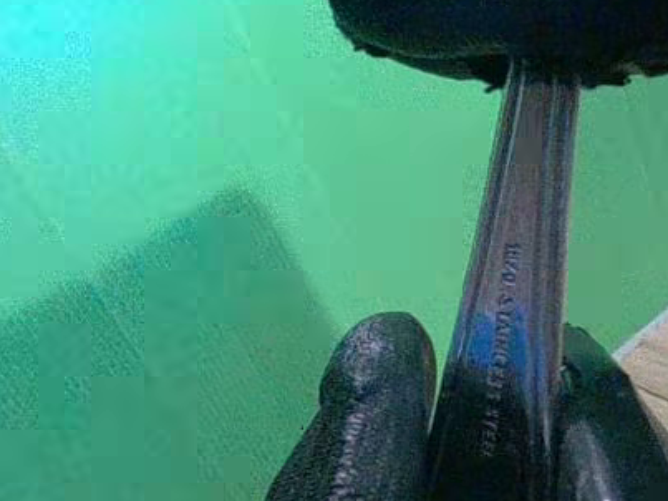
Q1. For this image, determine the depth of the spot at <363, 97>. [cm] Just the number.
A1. 31.8

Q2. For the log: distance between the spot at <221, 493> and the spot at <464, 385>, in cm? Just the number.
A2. 26.1

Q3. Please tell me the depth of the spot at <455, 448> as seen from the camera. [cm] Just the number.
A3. 7.4

